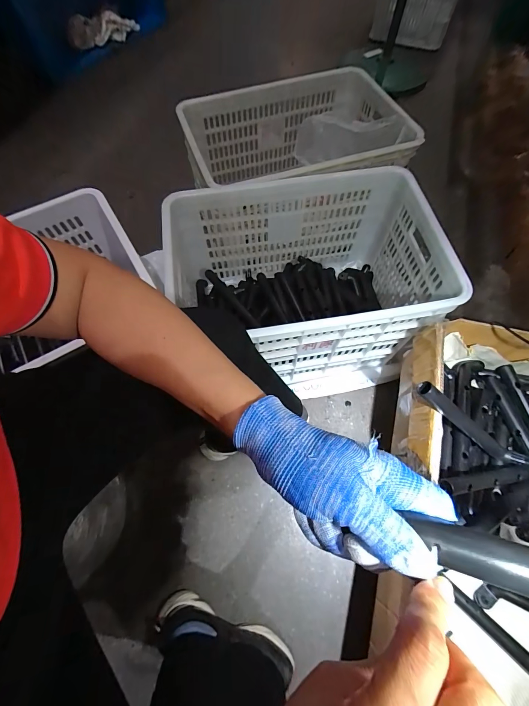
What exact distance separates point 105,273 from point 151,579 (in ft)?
2.127

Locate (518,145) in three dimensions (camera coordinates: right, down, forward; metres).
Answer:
(0.981, -0.800, 1.174)

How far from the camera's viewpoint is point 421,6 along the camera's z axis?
4.967ft

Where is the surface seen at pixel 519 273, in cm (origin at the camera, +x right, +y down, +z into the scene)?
(78.7, -24.4, 93.6)

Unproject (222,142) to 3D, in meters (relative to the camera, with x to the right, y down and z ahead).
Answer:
(-0.126, -0.639, 0.923)

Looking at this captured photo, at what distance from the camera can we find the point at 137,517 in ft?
2.151

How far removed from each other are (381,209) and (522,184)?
74.3cm

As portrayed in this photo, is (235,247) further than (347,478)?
Yes

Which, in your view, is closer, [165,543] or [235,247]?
[165,543]

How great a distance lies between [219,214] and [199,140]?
34.6 centimetres

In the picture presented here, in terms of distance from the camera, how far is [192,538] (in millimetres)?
654

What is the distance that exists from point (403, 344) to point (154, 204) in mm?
1021

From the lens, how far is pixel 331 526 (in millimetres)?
180

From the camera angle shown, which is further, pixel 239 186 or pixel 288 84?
pixel 288 84

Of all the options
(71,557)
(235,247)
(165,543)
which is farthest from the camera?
(235,247)

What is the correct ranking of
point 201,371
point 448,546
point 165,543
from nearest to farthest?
point 448,546
point 201,371
point 165,543

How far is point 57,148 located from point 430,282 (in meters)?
1.342

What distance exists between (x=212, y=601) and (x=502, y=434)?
656 millimetres

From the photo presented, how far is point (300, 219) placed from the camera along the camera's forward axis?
0.768 m

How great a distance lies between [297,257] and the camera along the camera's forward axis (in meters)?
0.882

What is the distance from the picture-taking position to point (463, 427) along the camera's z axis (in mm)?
482

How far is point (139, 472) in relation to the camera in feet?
2.262

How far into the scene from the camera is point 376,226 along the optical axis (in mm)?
815
